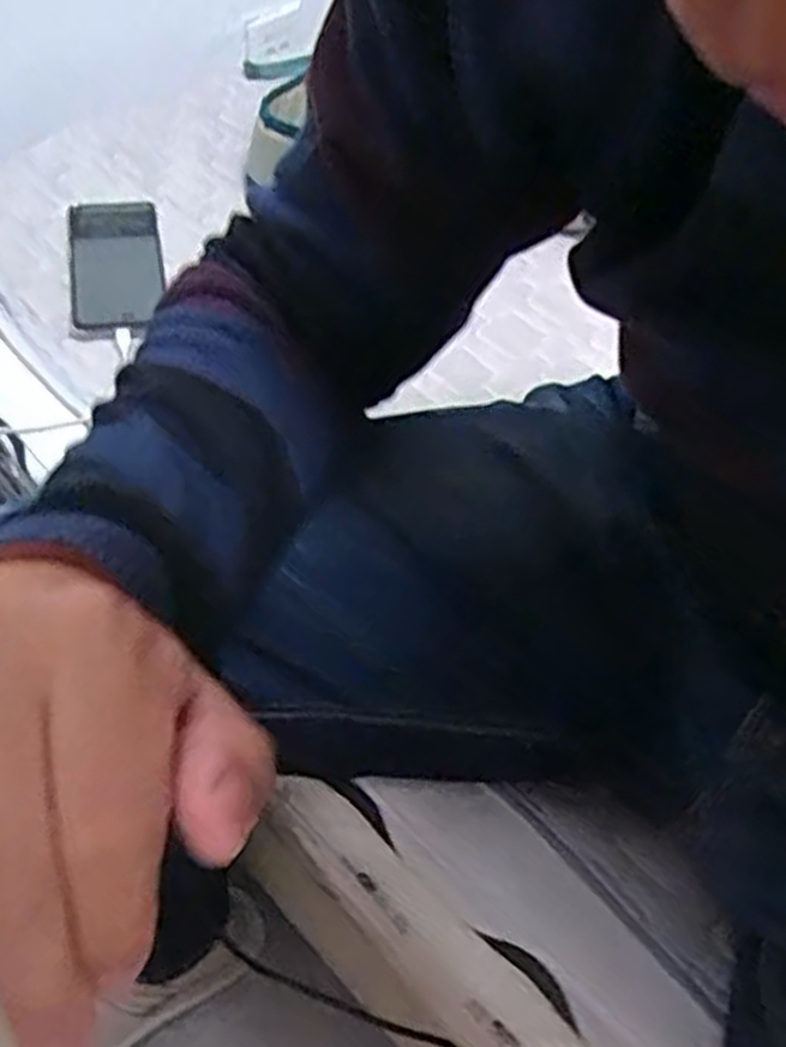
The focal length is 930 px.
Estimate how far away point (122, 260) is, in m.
0.746
